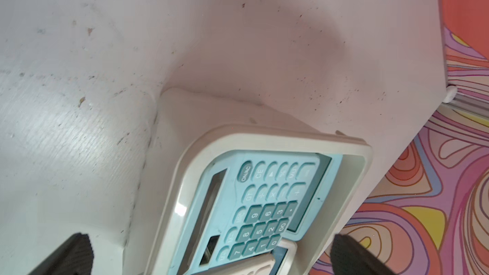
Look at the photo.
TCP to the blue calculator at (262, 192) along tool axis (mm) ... 87
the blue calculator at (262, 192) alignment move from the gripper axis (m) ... right 0.03; down 0.05
